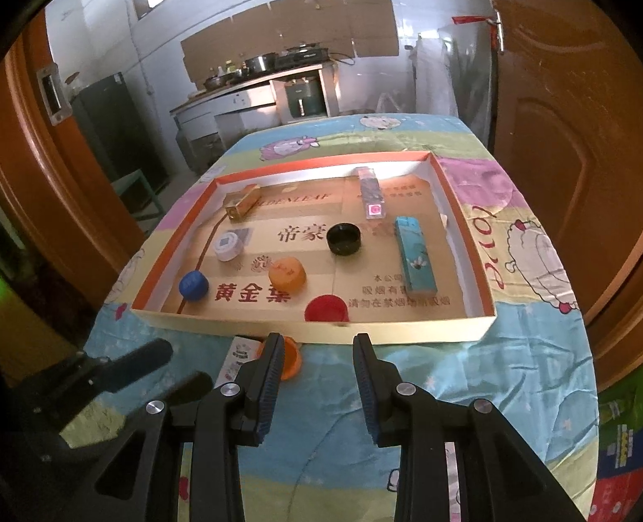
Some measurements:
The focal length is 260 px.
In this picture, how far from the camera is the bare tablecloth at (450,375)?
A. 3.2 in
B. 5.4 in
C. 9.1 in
B
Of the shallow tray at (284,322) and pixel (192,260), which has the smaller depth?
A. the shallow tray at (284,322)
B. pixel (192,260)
A
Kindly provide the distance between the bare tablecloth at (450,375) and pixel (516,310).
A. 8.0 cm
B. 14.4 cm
A
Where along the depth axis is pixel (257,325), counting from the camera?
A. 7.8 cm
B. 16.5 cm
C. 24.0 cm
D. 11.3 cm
B
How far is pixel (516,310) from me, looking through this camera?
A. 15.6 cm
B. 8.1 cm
A
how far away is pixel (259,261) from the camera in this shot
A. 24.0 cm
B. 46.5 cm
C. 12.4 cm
A
